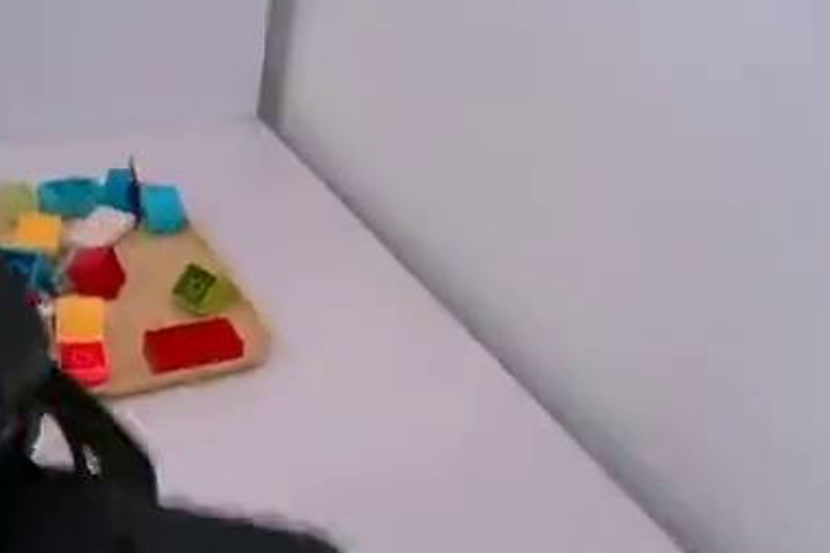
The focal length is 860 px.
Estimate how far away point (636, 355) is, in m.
0.595
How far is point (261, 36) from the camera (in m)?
0.930
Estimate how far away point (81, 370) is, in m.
0.561
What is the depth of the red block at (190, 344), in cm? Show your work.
Actual span ≈ 6.7 cm
Endpoints: (146, 353), (238, 336)
Apparent span = √((238 - 146)² + (353 - 336)²) = 94 px
Depth = focal length · actual span / apparent span = 860 · 6.7 / 94 = 61.3 cm
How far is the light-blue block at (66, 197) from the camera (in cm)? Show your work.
Actual span ≈ 5.1 cm
Endpoints: (38, 197), (99, 197)
Apparent span = 99 - 38 = 61 px
Depth = focal length · actual span / apparent span = 860 · 5.1 / 61 = 71.9 cm
